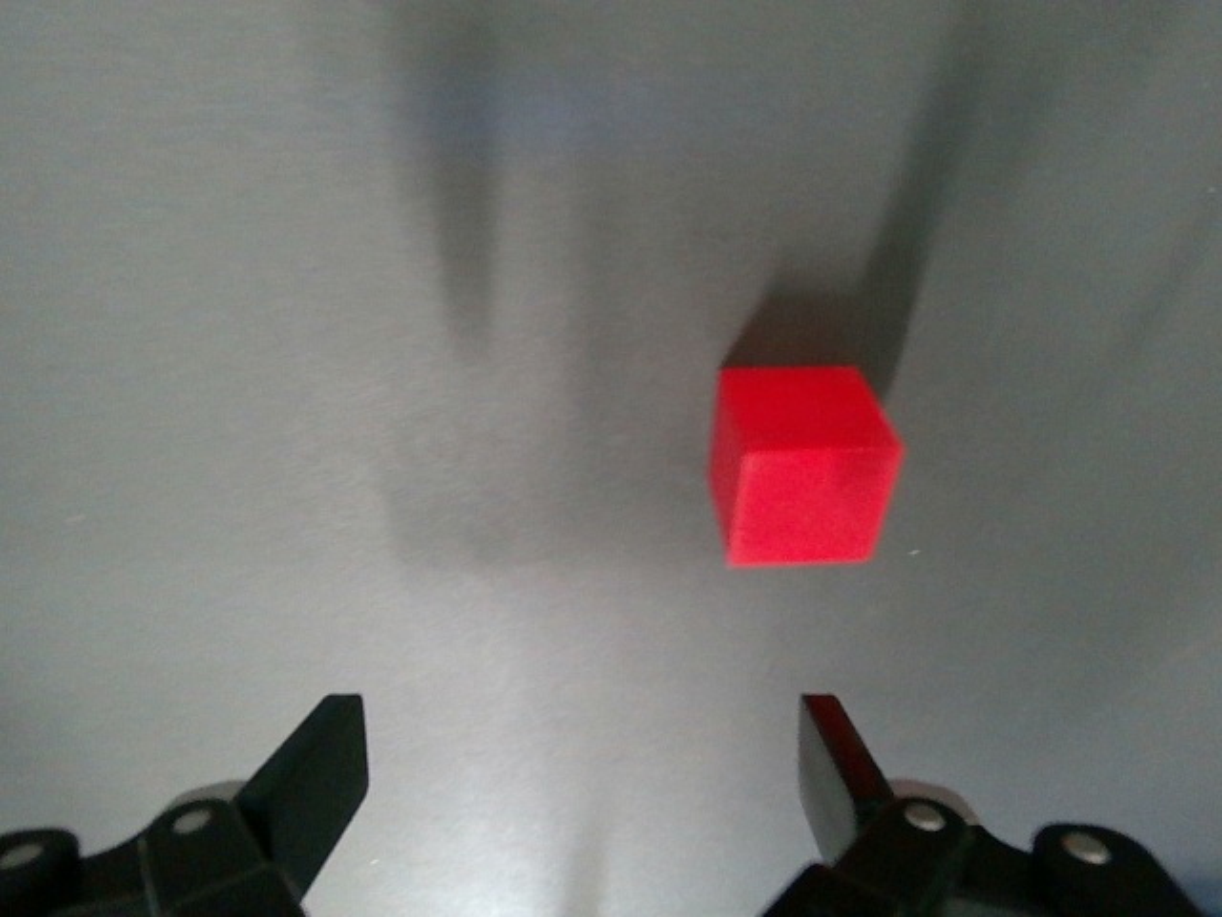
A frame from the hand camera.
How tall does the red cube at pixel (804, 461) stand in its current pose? Approximately 0.036 m
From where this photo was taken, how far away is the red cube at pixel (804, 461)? Approximately 0.158 m
